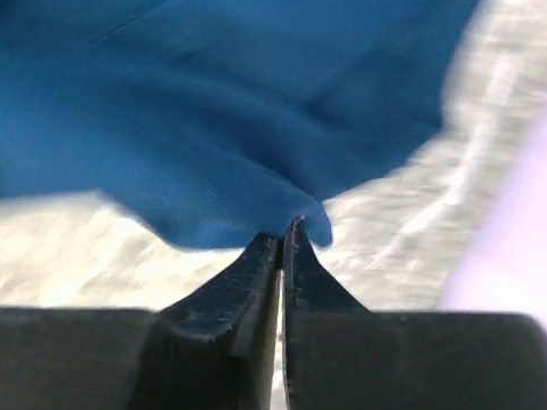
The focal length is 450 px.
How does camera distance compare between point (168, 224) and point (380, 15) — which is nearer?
point (380, 15)

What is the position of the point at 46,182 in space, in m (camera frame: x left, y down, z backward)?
(0.107, -0.011, -0.217)

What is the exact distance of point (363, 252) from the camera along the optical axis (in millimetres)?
297

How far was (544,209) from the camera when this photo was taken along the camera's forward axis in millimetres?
292

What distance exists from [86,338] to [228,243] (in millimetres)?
224

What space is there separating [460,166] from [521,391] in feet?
0.879

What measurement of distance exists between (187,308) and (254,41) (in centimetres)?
16.0

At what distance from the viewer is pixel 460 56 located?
0.772 feet

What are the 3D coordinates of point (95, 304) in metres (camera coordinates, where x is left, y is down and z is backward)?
(0.105, 0.058, -0.276)

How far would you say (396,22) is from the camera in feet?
0.711

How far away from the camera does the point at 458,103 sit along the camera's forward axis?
251mm

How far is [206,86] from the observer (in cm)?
21.1

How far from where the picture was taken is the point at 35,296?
264 mm

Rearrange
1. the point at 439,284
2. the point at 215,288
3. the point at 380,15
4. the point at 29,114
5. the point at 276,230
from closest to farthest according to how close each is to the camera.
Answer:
the point at 215,288 → the point at 276,230 → the point at 29,114 → the point at 380,15 → the point at 439,284

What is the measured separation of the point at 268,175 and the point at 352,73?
0.224 ft

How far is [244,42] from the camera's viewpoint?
0.683 ft

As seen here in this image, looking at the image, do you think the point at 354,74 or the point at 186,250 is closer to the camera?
the point at 354,74

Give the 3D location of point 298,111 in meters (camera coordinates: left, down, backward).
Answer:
(-0.013, -0.049, -0.231)

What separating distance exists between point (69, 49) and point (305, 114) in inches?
4.47

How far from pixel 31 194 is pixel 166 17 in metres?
0.109

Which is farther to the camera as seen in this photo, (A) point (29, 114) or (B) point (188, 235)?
(B) point (188, 235)

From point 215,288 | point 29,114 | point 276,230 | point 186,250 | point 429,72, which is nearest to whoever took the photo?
point 215,288

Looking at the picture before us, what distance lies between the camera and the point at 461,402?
3.0 centimetres
